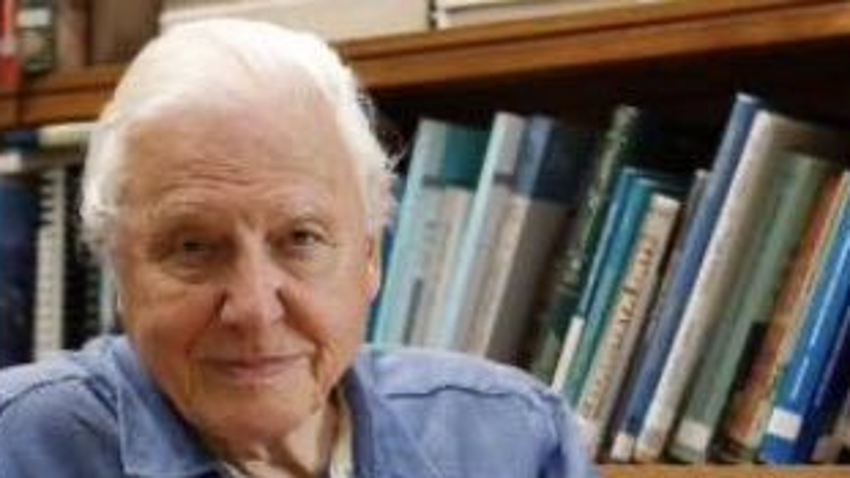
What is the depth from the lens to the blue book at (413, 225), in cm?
205.9
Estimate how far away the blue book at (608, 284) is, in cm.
196.5
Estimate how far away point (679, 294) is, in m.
1.920
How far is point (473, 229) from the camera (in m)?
2.018
